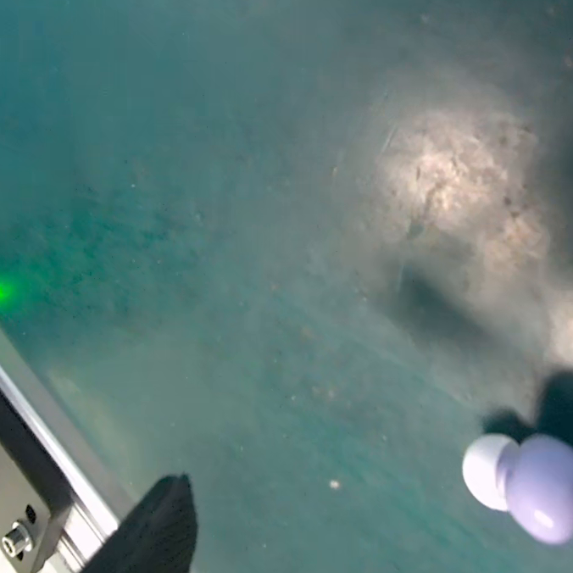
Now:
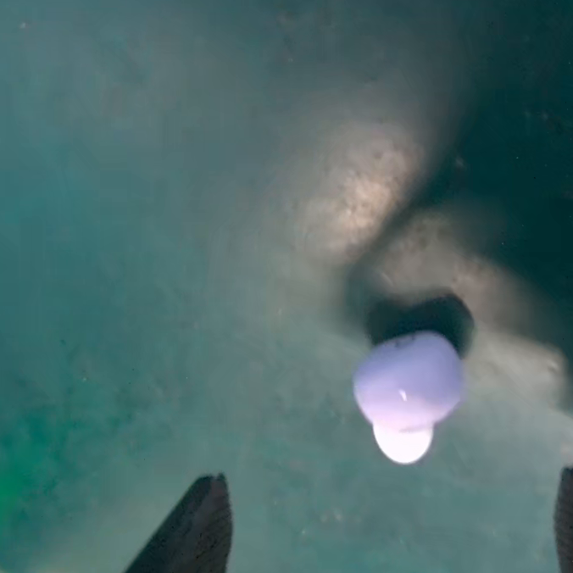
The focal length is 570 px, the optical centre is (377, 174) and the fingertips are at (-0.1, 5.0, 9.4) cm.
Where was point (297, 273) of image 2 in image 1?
[362, 136]
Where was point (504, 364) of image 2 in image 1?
[550, 294]
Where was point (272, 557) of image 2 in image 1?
[255, 412]
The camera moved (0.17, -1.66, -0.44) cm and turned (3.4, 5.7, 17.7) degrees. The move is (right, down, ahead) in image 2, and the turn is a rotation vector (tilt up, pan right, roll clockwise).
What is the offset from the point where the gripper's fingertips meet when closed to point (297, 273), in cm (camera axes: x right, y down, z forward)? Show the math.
Match in image 1: (362, 136)
Lens distortion: small, but non-square pixels can throw off triangulation
Depth ≈ 11.8 cm
Right of the camera ≈ -1.6 cm
Down from the camera ≈ 1.9 cm
Offset = (right, down, depth) - fingertips = (-1.6, 1.9, 11.8) - (-0.1, 5.0, 9.4) = (-1.5, -3.1, 2.4) cm
Is that point where the fingertips would close? no
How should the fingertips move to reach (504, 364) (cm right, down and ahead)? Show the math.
Match in image 1: (550, 294)
Lens distortion: small
Without the rotation = (550, 294) rotated by (-3.4, -5.7, -17.7) degrees = (525, 276)
Disparity in y = 276 - 364 = -88 px
Pixels from centre = 276 - 174 = 102 px
Depth = (focal length · move down - pixels from centre · move ahead) / disparity = (570 · (-1.66) - 102 · (-0.44)) / (-88) = (-946.2 - (-44.88)) / (-88) = -901.32 / (-88) = 10.2 cm
Right of the camera ≈ 2.3 cm
Down from the camera ≈ 3.2 cm
Offset = (right, down, depth) - fingertips = (2.3, 3.2, 10.2) - (-0.1, 5.0, 9.4) = (2.4, -1.8, 0.8) cm
Is that point where the fingertips would close? maybe
